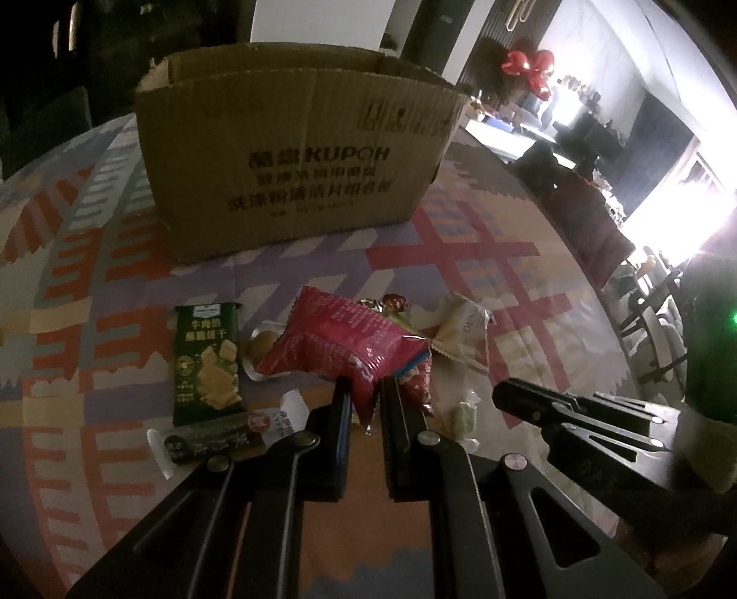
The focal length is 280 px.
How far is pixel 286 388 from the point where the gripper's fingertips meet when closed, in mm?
73

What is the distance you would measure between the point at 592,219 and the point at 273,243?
60.2 cm

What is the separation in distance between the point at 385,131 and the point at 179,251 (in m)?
0.178

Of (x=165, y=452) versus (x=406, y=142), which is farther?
(x=406, y=142)

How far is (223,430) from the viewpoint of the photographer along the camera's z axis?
0.142 m

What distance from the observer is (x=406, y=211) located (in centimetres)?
26.7

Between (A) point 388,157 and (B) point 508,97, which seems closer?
(A) point 388,157

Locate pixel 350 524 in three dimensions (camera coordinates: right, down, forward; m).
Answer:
(-0.009, 0.134, 0.144)

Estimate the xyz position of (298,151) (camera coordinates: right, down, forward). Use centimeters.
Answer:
(-4.3, -10.5, 15.8)

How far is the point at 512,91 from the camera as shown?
5.688 ft

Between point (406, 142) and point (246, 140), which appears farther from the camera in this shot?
point (406, 142)

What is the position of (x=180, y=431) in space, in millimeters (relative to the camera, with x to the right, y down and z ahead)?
(-112, 71, 134)

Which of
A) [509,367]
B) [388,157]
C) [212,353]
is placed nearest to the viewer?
[212,353]

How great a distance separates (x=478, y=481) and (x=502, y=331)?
0.701 ft

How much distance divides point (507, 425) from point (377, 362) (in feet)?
0.538

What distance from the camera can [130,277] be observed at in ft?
0.600

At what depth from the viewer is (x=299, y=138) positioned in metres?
0.149

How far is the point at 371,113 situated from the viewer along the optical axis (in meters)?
0.151

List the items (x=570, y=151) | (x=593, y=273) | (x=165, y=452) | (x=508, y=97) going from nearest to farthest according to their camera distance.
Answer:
1. (x=165, y=452)
2. (x=593, y=273)
3. (x=508, y=97)
4. (x=570, y=151)

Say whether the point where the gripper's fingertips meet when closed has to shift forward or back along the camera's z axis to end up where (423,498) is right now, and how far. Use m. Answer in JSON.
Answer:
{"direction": "back", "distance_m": 0.064}

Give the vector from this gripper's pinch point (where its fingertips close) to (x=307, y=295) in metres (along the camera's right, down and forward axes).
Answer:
(-0.026, -0.043, 0.000)

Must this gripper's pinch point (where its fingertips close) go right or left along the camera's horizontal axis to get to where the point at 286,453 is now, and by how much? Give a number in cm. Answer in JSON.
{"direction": "left", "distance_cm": 2.3}

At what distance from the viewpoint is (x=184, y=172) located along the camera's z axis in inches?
5.12

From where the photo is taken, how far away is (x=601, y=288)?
403mm

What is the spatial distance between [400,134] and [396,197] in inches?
2.78

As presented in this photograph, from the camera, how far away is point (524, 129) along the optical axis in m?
2.143

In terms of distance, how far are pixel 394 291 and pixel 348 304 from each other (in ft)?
0.394
